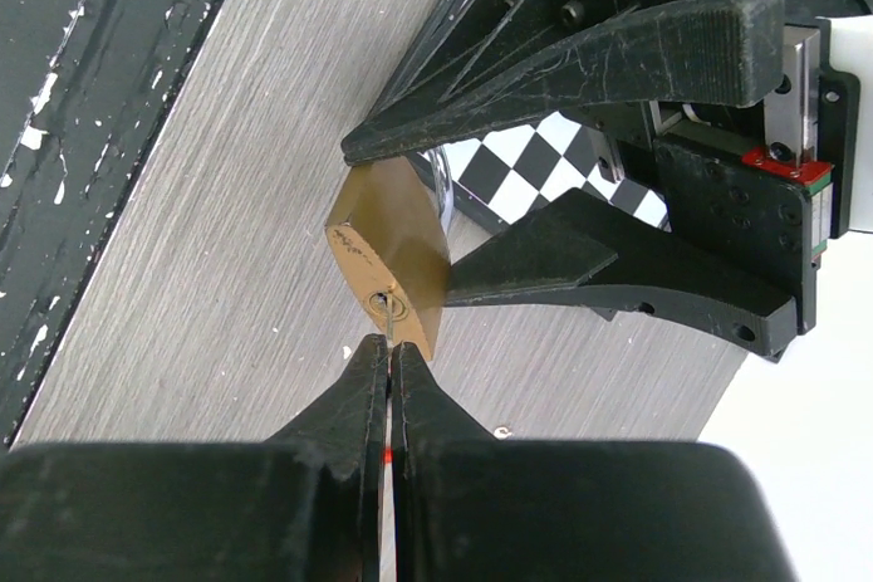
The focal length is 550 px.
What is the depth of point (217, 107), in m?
0.351
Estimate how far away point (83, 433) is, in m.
0.374
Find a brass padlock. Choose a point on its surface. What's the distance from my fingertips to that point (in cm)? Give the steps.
Where the fingertips would meet: pixel (389, 343), depth ≈ 14.9 cm
Brass padlock: pixel (384, 229), depth ≈ 17.3 cm
Forward = object depth − fingertip depth = 17.3 − 14.9 = 2.4 cm
Right of the fingertips ≈ -0.2 cm
Down from the fingertips ≈ -3.3 cm
Distance = √(forward² + right² + down²) = √(2.4² + (-0.2)² + (-3.3)²) = 4.1 cm
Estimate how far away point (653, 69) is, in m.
0.123
